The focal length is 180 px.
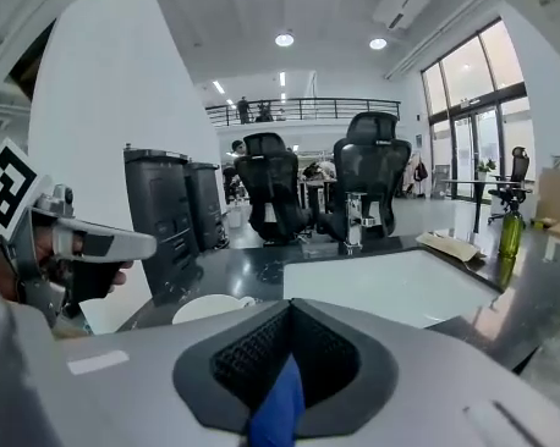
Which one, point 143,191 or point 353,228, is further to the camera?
point 143,191

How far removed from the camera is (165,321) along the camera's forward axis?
282 mm

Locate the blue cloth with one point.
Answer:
(279, 415)

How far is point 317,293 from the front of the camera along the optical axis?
1.155 ft

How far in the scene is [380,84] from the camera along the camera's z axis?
4.73m

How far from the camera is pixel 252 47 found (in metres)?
4.09

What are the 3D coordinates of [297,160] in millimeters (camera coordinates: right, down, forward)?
(116, -424, 1191)

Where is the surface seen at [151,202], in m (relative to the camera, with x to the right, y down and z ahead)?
(-0.753, -0.114, 0.963)

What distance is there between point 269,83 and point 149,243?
20.975ft

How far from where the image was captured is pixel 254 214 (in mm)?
1496

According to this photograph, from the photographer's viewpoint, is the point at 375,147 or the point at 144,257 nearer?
the point at 144,257

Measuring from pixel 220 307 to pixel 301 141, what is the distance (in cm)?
591.9

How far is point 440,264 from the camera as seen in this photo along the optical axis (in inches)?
15.07

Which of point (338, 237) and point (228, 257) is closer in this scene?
point (228, 257)

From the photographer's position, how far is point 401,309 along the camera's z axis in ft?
0.89

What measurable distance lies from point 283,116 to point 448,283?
242.60 inches

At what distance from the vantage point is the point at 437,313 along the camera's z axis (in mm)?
237

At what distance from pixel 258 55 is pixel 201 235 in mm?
5704
